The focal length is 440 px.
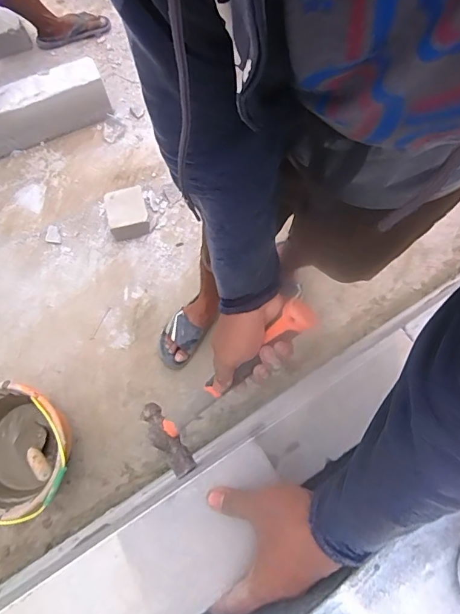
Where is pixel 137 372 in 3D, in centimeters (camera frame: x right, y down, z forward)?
(-27.7, 18.0, 136.5)

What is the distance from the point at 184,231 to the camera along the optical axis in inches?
57.28

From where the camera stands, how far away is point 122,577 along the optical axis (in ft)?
1.52

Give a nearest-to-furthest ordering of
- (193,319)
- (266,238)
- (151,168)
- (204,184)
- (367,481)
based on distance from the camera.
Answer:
(367,481) → (204,184) → (266,238) → (193,319) → (151,168)

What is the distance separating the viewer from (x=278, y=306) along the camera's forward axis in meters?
0.50

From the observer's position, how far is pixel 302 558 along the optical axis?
1.296 feet

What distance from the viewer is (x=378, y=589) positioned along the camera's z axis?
1.326ft

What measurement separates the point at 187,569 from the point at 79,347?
39.93 inches

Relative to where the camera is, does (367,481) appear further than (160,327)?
No

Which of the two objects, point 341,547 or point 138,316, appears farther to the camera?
point 138,316

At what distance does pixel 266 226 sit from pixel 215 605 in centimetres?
36.5

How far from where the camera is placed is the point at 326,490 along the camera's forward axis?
0.38 m

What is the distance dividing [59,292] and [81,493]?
0.58 meters

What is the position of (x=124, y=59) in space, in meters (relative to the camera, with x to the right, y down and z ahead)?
(-0.416, -0.986, 1.629)

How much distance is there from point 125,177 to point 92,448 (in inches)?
34.36

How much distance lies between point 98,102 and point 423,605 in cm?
156.8

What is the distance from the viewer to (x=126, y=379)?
1.36 meters

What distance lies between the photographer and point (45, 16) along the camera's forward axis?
5.115 feet

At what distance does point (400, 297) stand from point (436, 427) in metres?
1.15

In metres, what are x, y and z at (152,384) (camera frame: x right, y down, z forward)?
(-0.228, 0.214, 1.349)

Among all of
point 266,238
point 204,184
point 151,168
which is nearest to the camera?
point 204,184

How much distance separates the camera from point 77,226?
4.795 ft
